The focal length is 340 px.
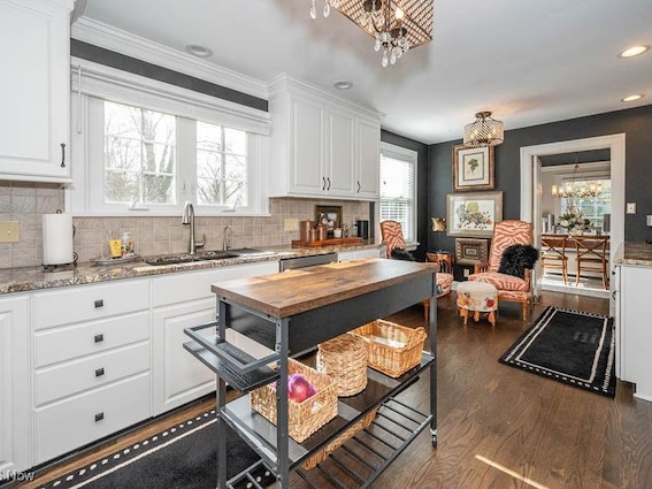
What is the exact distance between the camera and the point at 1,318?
1569 mm

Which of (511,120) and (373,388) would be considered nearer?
(373,388)

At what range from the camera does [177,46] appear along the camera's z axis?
2517 mm

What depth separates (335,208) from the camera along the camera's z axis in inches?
159

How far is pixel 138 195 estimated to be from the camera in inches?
102

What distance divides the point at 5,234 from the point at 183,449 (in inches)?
61.4

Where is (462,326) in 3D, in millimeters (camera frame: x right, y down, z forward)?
(1485, 882, 3647)

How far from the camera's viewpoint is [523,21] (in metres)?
2.14

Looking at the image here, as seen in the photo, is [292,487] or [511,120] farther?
[511,120]

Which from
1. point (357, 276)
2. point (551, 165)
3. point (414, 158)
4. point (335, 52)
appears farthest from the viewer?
point (551, 165)

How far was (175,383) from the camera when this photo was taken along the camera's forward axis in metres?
2.14

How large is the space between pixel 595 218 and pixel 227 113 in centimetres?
950

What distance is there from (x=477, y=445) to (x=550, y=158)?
7040 mm

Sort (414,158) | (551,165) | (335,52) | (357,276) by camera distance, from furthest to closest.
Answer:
1. (551,165)
2. (414,158)
3. (335,52)
4. (357,276)

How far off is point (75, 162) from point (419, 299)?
2293 mm

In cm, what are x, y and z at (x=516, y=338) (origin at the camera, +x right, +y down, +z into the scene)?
(184, 91, 323)

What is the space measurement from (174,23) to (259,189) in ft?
4.71

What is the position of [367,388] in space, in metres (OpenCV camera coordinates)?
(0.20, 0.67, 1.58)

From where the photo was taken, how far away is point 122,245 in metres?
2.37

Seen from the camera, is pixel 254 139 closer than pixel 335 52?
No

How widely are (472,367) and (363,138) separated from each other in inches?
102

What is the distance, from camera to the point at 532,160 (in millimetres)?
4704

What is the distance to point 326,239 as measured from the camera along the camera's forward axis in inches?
143
